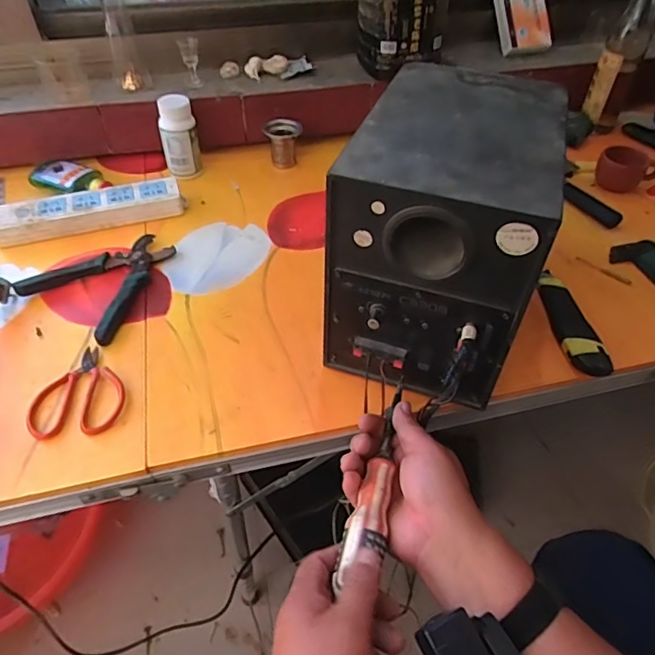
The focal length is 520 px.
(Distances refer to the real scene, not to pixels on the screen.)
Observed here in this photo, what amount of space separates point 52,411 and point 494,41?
33.89 inches

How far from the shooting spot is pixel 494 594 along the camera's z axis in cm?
34.7

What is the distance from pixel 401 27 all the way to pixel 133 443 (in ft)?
2.130

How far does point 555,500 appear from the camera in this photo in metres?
0.990

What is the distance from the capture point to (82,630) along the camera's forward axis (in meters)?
0.851

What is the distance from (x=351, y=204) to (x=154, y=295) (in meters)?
0.310

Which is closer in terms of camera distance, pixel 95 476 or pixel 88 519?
pixel 95 476

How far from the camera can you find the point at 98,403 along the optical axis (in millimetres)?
493

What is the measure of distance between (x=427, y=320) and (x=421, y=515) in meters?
0.155

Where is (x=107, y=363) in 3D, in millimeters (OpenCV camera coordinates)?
(-221, 36, 523)

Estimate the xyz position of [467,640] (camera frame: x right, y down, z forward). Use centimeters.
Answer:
(8.6, 19.1, 31.9)

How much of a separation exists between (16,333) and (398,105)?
45.7 centimetres

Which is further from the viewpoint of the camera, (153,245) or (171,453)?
(153,245)

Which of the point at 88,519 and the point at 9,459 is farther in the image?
the point at 88,519

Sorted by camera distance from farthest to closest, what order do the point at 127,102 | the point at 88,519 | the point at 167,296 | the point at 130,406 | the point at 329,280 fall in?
the point at 88,519 → the point at 127,102 → the point at 167,296 → the point at 130,406 → the point at 329,280

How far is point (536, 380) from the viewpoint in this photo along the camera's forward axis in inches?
20.31

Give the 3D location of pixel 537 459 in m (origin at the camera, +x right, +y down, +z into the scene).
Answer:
(0.412, 0.259, 1.009)

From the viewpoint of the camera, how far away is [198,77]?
776 mm

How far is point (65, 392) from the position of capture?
50.2 centimetres

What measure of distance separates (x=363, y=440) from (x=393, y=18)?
0.593 meters

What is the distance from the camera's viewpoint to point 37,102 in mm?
723

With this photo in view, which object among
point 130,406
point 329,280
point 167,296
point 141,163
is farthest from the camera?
point 141,163

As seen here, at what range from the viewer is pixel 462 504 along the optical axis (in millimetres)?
385
